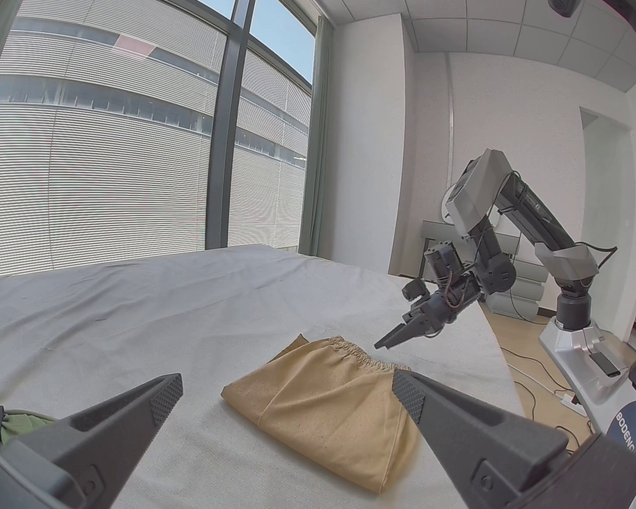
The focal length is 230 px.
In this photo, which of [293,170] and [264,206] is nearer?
[264,206]

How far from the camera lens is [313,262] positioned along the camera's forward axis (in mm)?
1316

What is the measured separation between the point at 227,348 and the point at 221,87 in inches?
66.05

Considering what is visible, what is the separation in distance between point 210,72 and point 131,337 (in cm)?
170.1

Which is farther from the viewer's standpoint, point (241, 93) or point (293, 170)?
point (293, 170)

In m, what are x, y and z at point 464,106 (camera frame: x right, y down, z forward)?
(1.770, -1.718, 2.173)

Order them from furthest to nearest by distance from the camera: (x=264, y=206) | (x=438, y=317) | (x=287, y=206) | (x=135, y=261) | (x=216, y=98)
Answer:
(x=287, y=206)
(x=264, y=206)
(x=216, y=98)
(x=135, y=261)
(x=438, y=317)

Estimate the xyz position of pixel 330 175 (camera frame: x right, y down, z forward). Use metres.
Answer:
(0.137, -0.772, 2.177)

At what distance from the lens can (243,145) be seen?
149.8 centimetres

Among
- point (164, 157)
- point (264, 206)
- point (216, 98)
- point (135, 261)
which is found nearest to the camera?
point (135, 261)

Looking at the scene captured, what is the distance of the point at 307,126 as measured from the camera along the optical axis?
217.6 cm

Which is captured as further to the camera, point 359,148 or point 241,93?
point 359,148

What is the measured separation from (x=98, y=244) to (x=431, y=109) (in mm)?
3317

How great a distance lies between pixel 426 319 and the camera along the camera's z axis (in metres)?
0.349

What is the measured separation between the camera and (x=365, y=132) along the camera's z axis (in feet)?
6.553

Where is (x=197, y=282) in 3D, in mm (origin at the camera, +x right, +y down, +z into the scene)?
(-420, 98, 716)

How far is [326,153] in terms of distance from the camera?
2.138 metres

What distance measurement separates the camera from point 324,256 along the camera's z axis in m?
2.303

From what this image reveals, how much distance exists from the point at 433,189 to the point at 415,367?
2.511 meters

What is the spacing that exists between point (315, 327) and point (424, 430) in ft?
1.573

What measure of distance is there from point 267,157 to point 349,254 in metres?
1.167

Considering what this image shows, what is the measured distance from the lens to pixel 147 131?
3.063ft

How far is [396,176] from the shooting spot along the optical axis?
1959mm
